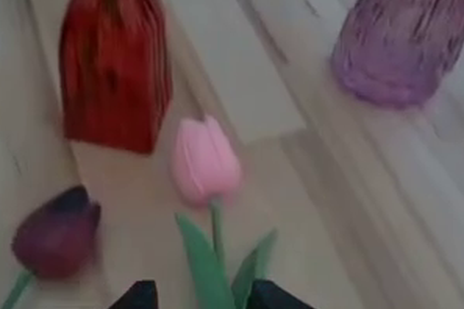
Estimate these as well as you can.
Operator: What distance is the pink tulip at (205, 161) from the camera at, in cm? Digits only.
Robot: 25.3
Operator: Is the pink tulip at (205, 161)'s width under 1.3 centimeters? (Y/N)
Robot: N
